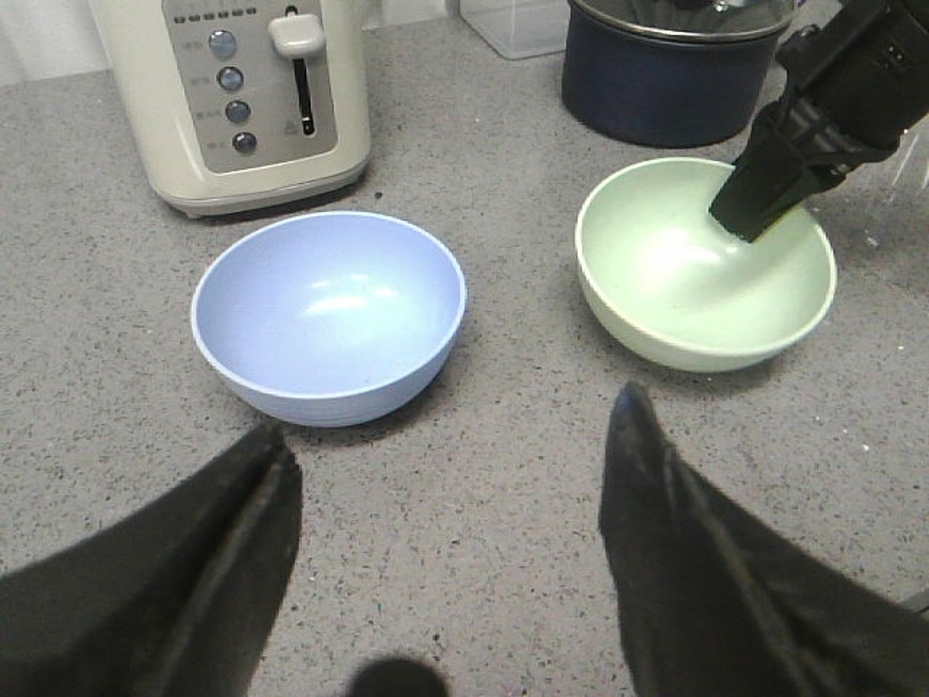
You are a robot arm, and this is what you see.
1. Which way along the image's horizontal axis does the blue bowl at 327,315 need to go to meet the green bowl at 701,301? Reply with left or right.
Right.
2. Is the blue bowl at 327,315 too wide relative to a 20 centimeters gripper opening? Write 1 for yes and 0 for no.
0
